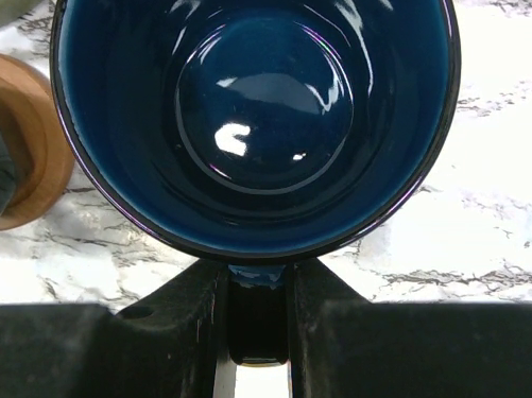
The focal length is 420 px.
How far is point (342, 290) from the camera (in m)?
0.09
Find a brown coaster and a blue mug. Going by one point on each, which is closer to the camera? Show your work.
Brown coaster: pixel (7, 88), depth ≈ 20.0 cm
Blue mug: pixel (255, 75), depth ≈ 13.9 cm
Depths: 13.9 < 20.0
Closer: blue mug
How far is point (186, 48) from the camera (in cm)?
13.3
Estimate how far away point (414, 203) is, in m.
0.22
